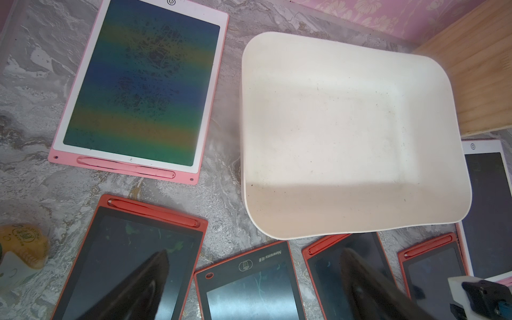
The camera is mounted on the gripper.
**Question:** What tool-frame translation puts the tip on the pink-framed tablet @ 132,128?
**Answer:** It's 17.4 centimetres left, 0.7 centimetres up and 18.5 centimetres forward.

